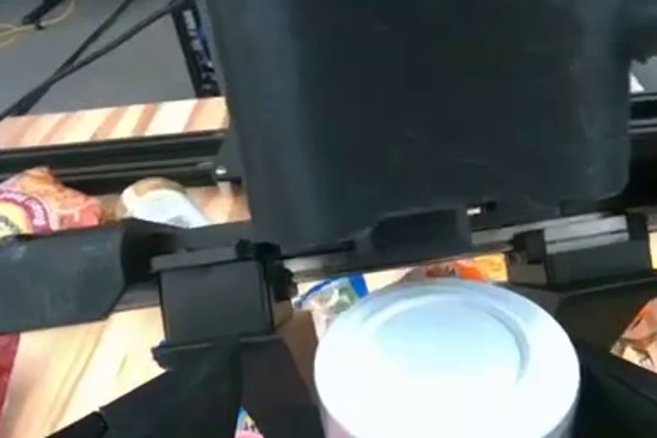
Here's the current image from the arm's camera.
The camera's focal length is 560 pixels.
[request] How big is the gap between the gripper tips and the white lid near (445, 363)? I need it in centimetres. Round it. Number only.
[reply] 2
